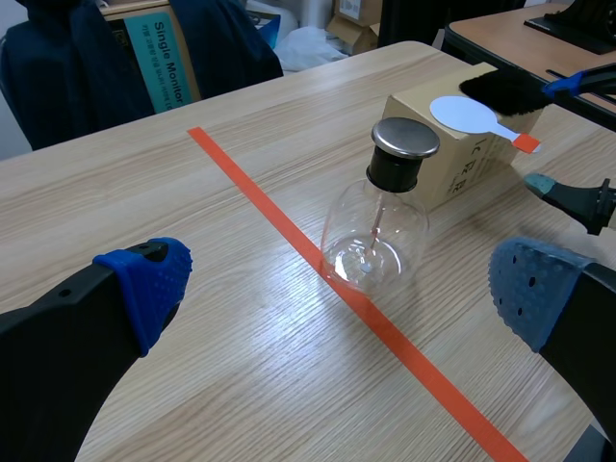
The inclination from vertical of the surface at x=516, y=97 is 82°.
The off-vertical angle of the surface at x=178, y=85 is 11°.
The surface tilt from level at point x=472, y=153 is 90°.
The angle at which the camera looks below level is 49°.
